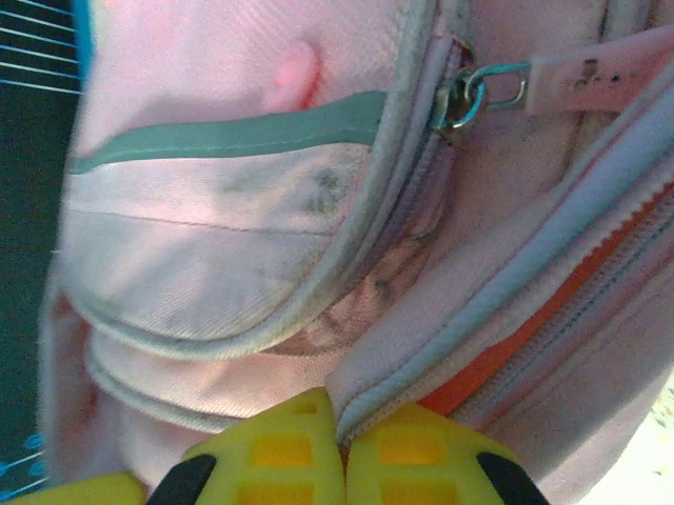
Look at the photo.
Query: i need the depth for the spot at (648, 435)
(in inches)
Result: Somewhere near 6.2 in.
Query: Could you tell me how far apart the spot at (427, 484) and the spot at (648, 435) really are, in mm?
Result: 150 mm or so.
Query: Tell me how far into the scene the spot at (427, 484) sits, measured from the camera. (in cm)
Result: Depth: 5.8 cm.
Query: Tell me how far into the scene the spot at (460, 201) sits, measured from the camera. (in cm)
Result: 10.7 cm.
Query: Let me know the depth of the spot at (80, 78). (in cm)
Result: The depth is 51.3 cm.
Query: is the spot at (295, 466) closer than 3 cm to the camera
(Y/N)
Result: N
